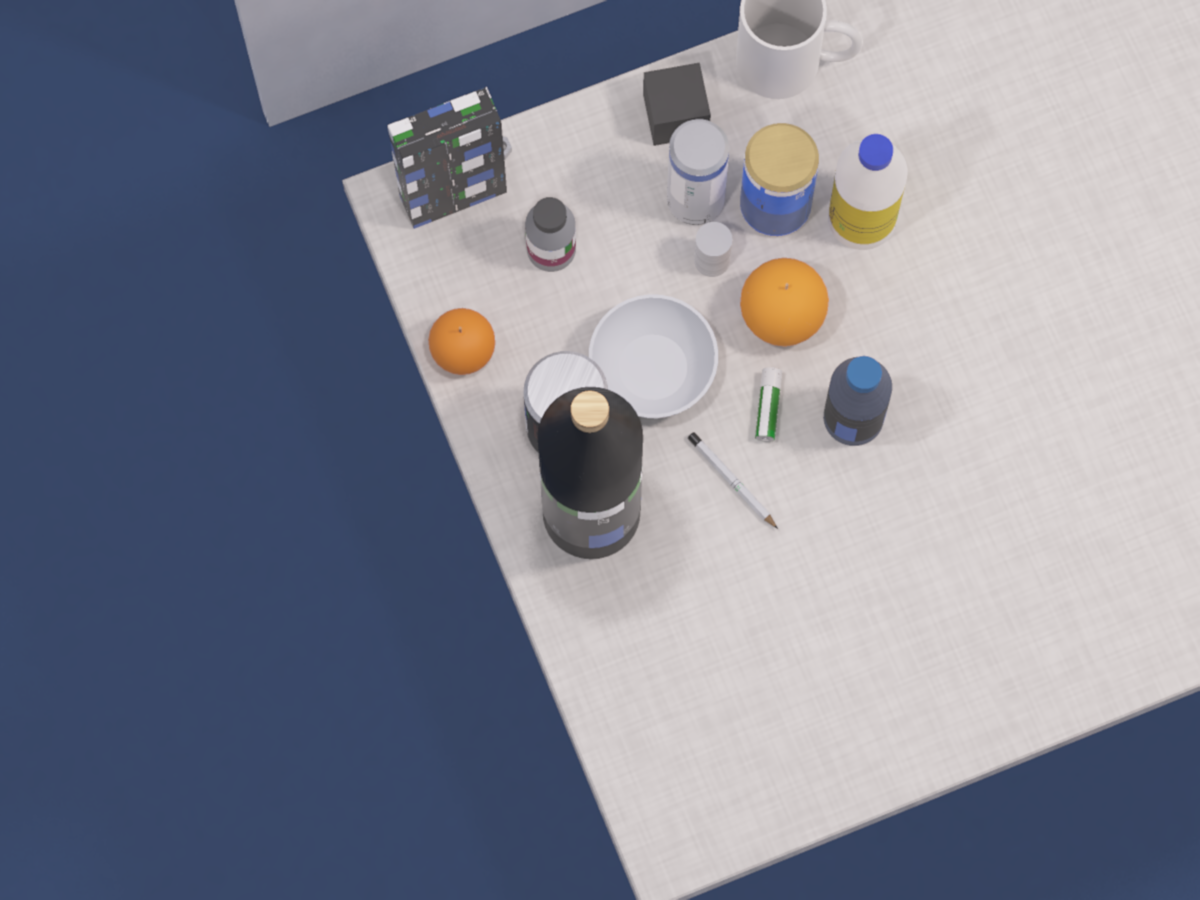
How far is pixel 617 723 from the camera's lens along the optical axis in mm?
2938

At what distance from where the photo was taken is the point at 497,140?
295.0 centimetres

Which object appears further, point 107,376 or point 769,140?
point 107,376

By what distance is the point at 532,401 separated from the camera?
2.907 meters

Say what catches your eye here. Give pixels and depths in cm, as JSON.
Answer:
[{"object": "bottle", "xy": [867, 192], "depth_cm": 294.1}, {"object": "bowl", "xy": [656, 354], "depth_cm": 303.0}]

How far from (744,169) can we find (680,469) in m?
0.274

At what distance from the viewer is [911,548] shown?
9.785ft

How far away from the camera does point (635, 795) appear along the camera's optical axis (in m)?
2.919

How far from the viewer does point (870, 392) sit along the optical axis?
2.903 m

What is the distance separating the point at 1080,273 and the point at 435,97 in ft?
3.274

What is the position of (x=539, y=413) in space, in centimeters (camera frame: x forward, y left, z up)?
(290.4, 5.3, 3.2)

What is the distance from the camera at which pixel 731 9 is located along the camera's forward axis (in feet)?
12.552

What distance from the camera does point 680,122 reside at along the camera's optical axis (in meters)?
3.049

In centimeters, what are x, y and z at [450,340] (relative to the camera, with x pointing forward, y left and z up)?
(298.2, 13.3, 9.8)

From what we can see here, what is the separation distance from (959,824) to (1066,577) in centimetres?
65.0

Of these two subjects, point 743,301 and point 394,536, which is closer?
point 743,301

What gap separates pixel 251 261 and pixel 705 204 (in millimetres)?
870
